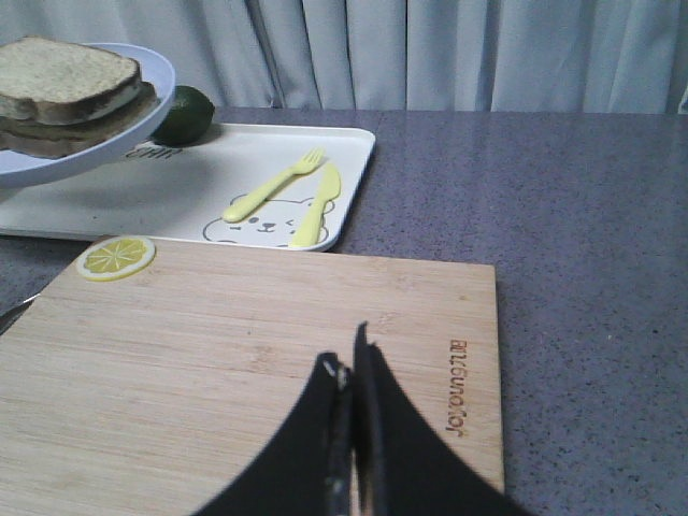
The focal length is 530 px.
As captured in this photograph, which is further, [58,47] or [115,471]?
[58,47]

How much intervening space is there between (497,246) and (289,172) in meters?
0.230

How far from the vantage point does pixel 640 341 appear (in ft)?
1.138

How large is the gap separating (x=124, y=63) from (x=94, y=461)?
0.340 meters

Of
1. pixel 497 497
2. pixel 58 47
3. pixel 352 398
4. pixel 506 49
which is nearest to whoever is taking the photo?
pixel 497 497

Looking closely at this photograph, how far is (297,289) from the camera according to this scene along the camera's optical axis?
1.253 ft

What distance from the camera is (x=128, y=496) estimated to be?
25.7 cm

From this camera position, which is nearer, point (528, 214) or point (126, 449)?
point (126, 449)

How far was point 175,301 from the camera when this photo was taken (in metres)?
0.377

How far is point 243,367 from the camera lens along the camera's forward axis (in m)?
0.322

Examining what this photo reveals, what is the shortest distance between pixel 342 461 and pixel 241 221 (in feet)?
1.403

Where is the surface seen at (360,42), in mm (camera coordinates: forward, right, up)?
(688, 26, 263)

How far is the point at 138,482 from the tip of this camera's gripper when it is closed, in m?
0.198

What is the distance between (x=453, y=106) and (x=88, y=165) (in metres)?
0.483

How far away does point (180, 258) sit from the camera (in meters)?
0.421

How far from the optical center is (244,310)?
14.40 inches

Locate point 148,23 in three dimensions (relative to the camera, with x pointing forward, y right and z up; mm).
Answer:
(733, -263, 305)

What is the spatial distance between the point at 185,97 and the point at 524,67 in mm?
418

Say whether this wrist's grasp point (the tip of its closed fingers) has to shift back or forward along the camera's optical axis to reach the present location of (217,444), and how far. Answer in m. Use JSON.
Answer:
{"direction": "forward", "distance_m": 0.162}

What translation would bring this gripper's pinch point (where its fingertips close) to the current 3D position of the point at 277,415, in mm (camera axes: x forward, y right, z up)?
(175, -37, -61)

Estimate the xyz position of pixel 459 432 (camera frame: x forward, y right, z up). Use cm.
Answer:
(27.6, 6.2, -9.7)

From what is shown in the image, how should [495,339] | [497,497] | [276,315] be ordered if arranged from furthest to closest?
[276,315] → [495,339] → [497,497]

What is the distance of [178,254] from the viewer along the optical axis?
0.425 m

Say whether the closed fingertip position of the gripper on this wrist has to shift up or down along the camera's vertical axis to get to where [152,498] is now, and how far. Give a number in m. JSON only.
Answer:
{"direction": "down", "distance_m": 0.089}

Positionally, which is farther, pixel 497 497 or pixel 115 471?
pixel 115 471

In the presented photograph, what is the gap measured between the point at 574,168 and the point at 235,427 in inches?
17.43

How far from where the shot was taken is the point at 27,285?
42.8cm
